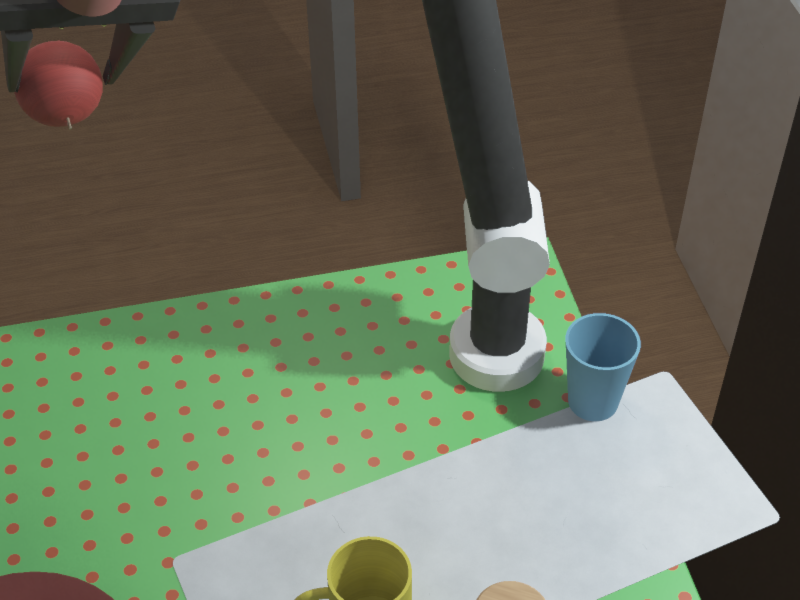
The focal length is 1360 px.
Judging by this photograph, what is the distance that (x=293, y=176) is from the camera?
288.6 centimetres

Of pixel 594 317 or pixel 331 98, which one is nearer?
pixel 594 317

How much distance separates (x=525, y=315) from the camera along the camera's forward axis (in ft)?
4.520

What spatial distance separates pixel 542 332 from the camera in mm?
1427

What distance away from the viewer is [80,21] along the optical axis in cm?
106.7

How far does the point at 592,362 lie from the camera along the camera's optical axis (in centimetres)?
140.1

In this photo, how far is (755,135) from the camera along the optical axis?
7.426ft

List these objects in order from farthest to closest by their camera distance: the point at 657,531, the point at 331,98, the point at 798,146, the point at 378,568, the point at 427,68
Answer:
the point at 427,68 > the point at 331,98 > the point at 798,146 > the point at 657,531 > the point at 378,568

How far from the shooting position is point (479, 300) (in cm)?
135.9

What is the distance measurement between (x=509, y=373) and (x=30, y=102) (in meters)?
0.547

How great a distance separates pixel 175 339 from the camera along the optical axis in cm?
146.9

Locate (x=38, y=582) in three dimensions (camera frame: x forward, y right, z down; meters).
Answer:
(1.248, -0.332, 0.260)

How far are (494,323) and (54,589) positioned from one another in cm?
49.3

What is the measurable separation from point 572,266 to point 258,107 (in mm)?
827

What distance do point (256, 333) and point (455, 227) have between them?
1345 millimetres

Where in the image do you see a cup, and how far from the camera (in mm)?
(599, 349), 1389 mm

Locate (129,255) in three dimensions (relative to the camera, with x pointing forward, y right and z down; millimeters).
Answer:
(2730, -544, -89)

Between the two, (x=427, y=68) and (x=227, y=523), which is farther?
(x=427, y=68)
